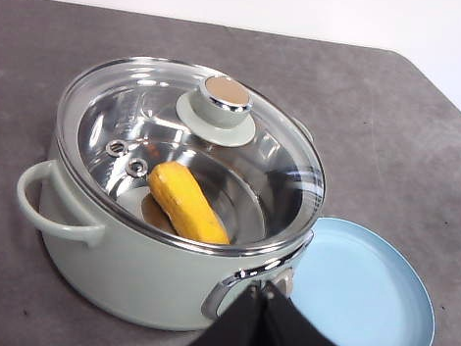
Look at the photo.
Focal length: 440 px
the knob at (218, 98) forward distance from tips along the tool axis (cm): 24.0
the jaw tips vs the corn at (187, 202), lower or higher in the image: lower
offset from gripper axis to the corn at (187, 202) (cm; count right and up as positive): -6.7, -6.7
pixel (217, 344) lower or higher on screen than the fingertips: lower
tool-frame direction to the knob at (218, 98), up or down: up
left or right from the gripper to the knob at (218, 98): left
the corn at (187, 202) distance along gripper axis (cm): 26.5
